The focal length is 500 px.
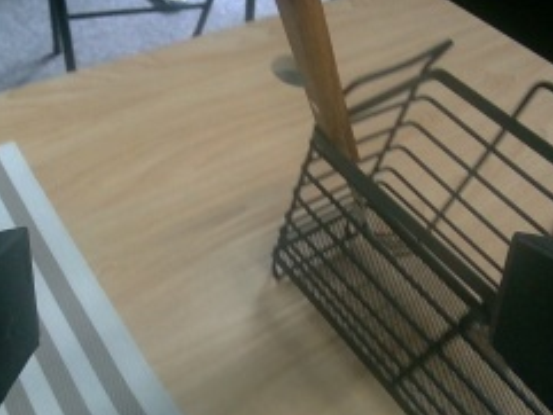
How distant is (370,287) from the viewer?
318mm

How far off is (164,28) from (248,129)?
128.3 centimetres

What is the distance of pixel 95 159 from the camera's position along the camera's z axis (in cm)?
34.6

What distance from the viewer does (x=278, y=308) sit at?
29.6cm

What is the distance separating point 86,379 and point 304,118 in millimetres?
266

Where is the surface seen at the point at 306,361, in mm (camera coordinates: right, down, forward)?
(16, 86, 278)

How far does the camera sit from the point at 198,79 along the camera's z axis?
427 mm

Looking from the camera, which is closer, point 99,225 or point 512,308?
point 512,308

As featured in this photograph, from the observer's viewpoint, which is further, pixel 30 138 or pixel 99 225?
pixel 30 138

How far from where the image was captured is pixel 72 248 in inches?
11.54

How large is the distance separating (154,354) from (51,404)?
2.27 inches

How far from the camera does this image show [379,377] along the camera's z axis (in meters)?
0.268

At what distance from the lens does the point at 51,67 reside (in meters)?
1.333

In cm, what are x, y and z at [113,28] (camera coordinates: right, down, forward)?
(-49.6, -54.4, 149.3)

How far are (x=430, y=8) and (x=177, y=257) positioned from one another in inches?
17.23

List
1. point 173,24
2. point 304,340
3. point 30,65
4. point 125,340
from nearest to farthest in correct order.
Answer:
point 125,340, point 304,340, point 30,65, point 173,24

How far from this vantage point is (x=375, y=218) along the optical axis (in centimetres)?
34.5
